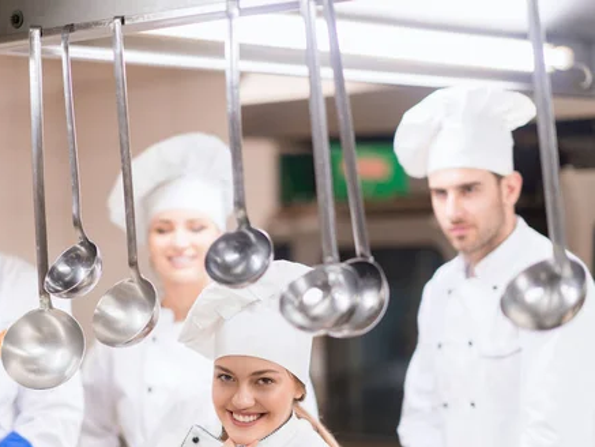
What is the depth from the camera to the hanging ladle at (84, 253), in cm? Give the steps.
Edge pixels: (67, 33), (50, 293)
Actual size parallel to the image plane ≈ 33.2 cm
Size in pixels = √((67 − 50)² + (293 − 33)²) = 261 px
Focal length ≈ 1930 px
Depth = focal length × actual size / size in pixels = 1930 × 33.2 / 261 = 245.5 cm
